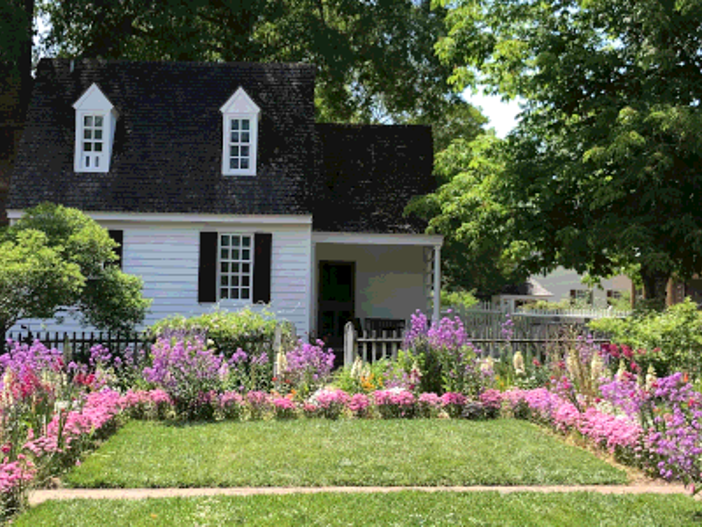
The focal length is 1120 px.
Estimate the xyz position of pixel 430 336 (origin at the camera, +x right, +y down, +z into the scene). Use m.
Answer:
(1.07, 0.99, 15.31)

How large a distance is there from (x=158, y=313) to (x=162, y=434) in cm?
1002

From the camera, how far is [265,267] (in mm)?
22392

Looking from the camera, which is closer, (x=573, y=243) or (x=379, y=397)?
(x=379, y=397)

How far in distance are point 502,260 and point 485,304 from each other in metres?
14.1

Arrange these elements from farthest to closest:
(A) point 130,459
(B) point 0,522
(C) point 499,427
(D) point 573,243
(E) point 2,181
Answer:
(E) point 2,181, (D) point 573,243, (C) point 499,427, (A) point 130,459, (B) point 0,522

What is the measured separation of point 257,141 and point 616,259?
25.0 feet

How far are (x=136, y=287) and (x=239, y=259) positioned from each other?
3951mm

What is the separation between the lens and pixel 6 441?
9.10 metres

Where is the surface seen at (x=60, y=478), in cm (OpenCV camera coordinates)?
(-247, 183, 943)

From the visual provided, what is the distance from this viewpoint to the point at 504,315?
1032 inches

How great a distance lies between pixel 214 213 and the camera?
2224cm

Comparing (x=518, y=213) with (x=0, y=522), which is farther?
(x=518, y=213)

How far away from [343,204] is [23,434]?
1560 cm

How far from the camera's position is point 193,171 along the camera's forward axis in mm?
22836

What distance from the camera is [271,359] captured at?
1668cm

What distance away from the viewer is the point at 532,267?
22448mm

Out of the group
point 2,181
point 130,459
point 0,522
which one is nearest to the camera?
point 0,522

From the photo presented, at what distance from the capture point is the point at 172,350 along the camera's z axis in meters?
14.0

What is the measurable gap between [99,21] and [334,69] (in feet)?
20.7

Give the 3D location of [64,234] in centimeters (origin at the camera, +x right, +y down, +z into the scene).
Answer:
(-479, -48, 1852)

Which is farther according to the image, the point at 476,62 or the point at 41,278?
the point at 476,62

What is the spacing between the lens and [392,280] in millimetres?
26067
